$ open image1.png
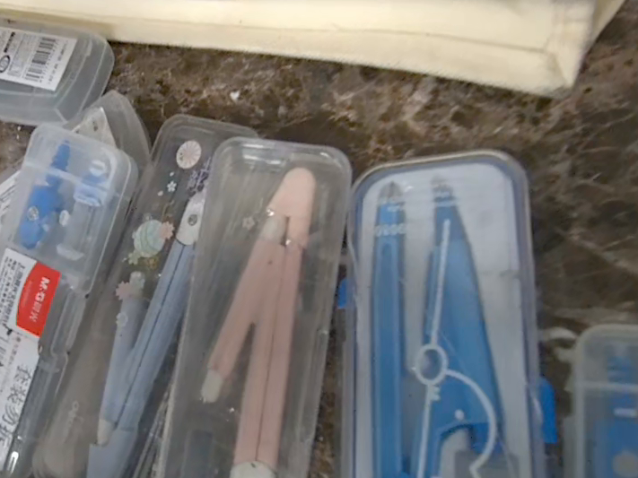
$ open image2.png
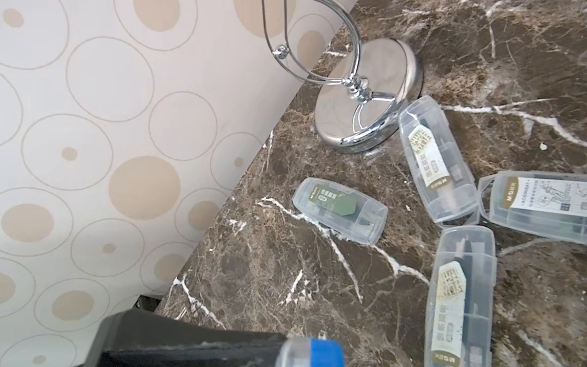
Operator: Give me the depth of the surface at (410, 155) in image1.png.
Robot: roughly 0.216 m
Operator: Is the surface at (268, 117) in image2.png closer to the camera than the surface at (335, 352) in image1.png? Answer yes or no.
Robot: no
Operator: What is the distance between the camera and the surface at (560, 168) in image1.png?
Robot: roughly 0.201 m
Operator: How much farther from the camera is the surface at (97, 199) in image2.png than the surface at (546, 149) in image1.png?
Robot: 0.327 m
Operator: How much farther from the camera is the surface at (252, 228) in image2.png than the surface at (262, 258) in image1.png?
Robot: 0.295 m
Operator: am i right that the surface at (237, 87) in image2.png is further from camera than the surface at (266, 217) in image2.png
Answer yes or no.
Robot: yes
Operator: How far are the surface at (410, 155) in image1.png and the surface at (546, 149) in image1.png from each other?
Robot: roughly 0.039 m
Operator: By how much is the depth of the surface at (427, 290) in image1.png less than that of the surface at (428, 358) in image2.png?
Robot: 0.067 m
